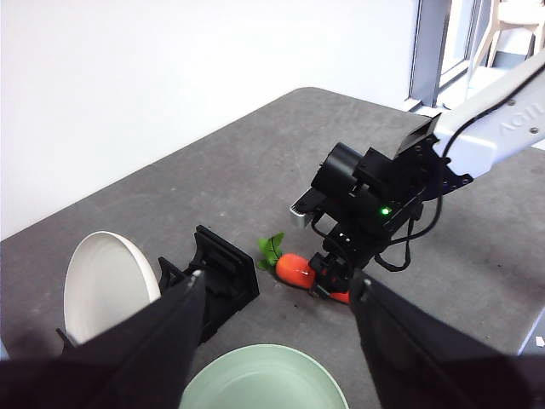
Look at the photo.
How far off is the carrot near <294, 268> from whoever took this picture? 55.9 centimetres
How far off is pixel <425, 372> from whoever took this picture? 8.1 centimetres
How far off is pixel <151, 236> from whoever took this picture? 69.7 centimetres
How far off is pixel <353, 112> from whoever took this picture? 98.4 centimetres
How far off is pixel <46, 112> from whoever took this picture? 69.7 centimetres
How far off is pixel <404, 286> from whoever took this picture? 56.0 centimetres
